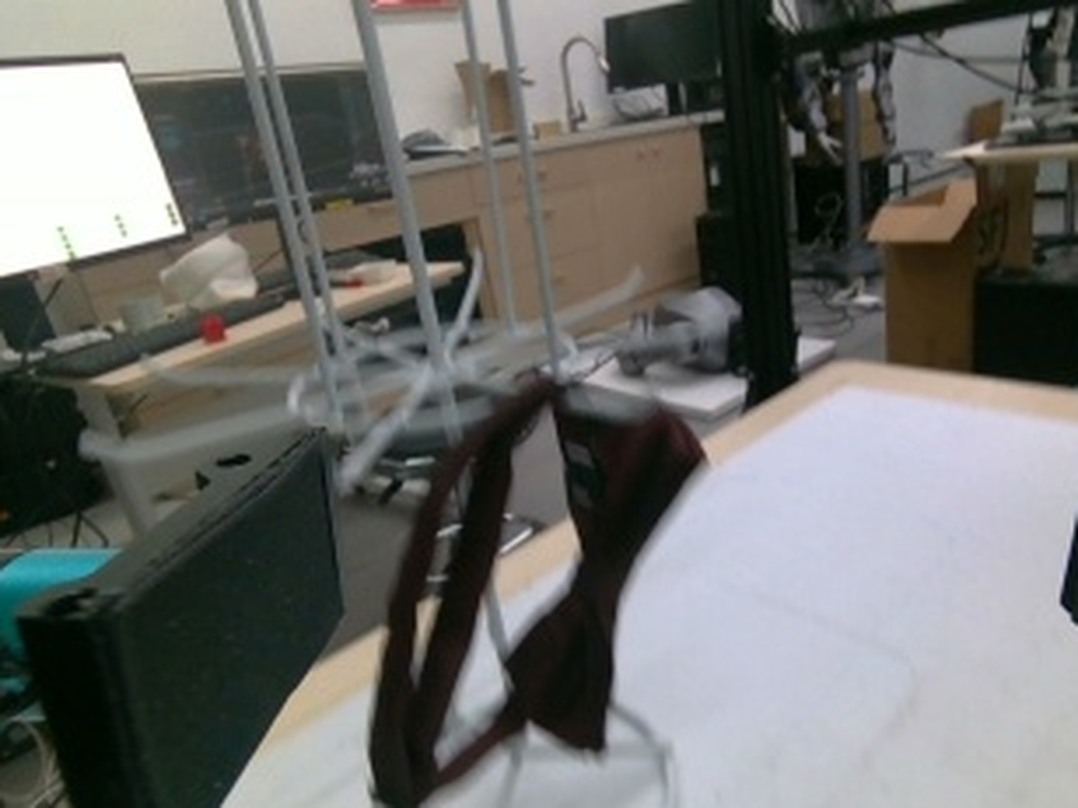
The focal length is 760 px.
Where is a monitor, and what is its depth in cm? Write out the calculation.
Position in the image: (26, 183)
Opposite edges: (26, 63), (34, 266)
Apparent span = √((34 - 26)² + (266 - 63)²) = 203 px
True span ≈ 35.3 cm
Depth = focal length × true span / apparent span = 760 × 35.3 / 203 = 132.2 cm
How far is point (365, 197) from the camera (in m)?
1.920
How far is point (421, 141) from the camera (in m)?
2.888
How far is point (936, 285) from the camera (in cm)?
229.3
